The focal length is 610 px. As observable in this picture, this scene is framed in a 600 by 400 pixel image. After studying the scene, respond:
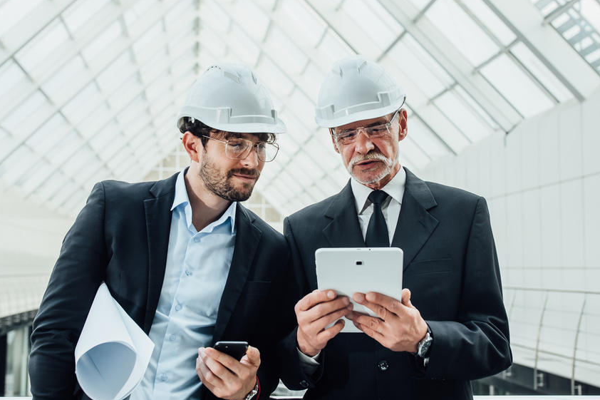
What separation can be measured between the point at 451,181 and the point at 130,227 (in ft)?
51.5

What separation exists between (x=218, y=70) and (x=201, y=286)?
775 millimetres

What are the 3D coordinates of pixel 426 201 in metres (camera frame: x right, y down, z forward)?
(0.43, 0.00, 2.14)

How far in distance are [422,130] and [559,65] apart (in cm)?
686

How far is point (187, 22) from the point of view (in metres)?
24.1

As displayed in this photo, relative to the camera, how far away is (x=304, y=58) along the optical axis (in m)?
19.4

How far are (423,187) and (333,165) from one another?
74.1 feet

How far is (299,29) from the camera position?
17532 mm

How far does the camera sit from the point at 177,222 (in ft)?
6.91

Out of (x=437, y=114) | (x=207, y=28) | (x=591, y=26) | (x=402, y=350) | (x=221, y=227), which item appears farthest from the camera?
(x=207, y=28)

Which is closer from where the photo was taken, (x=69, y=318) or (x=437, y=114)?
(x=69, y=318)

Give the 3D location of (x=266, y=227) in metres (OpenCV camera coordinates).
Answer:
(-0.12, 0.10, 2.21)

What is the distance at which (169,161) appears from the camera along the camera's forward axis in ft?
134

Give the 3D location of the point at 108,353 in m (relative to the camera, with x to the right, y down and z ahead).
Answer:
(-0.57, 0.45, 1.79)

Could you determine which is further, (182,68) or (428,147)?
(182,68)

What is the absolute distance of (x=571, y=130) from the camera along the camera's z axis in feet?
37.8

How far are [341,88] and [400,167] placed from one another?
38 cm

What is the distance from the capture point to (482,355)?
1.85 meters

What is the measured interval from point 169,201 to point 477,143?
1441 cm

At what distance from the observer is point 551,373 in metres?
8.56

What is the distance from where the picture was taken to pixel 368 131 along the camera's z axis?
221cm

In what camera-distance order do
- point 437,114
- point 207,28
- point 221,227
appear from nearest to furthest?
1. point 221,227
2. point 437,114
3. point 207,28

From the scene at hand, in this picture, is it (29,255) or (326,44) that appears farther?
(29,255)
